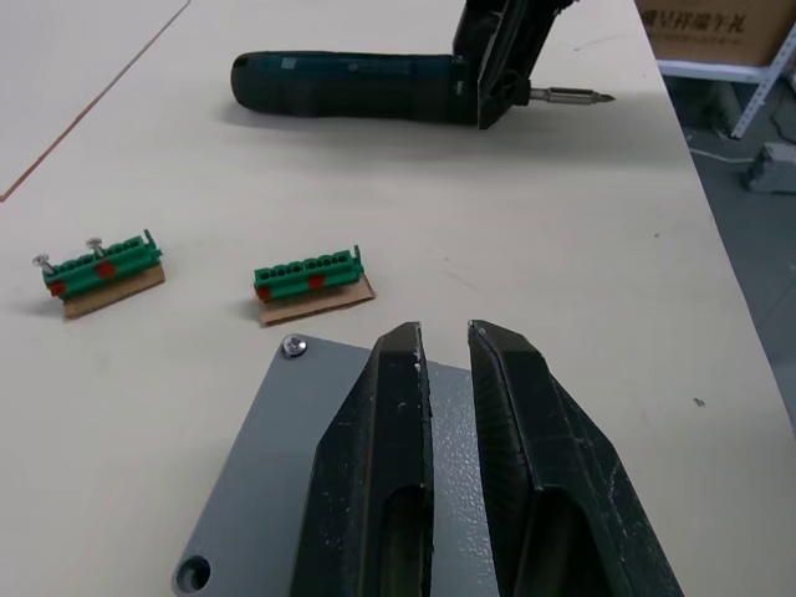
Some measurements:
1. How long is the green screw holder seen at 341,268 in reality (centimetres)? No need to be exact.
5 centimetres
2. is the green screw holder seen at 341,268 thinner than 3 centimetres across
Yes
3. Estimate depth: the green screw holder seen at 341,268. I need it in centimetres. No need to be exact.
22 centimetres
